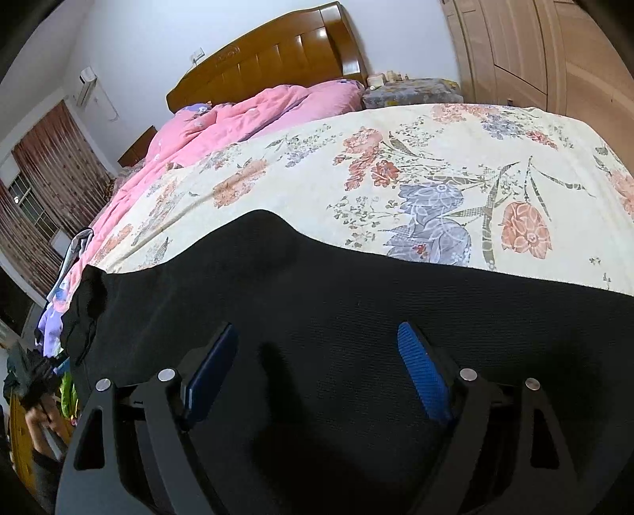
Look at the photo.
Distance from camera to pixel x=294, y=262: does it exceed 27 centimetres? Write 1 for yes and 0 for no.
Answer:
0
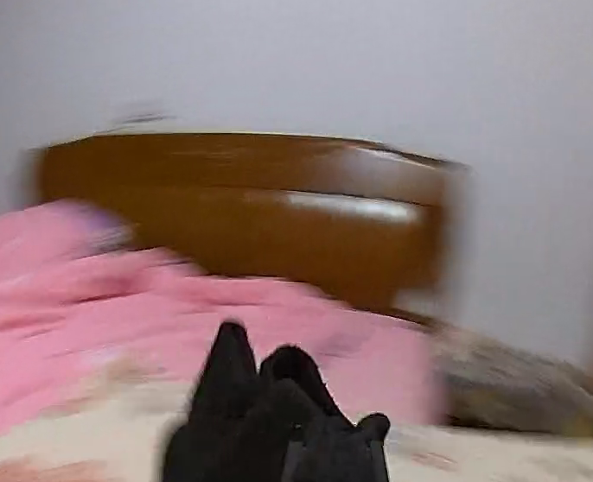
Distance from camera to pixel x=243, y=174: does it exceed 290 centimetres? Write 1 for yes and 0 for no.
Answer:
0
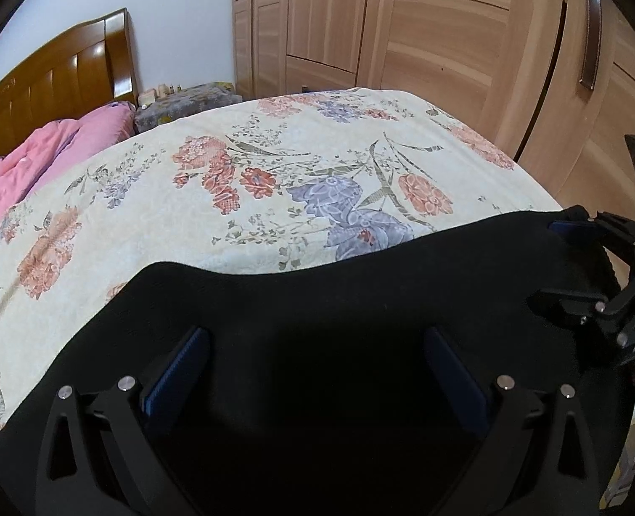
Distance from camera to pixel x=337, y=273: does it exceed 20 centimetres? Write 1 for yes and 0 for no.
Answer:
0
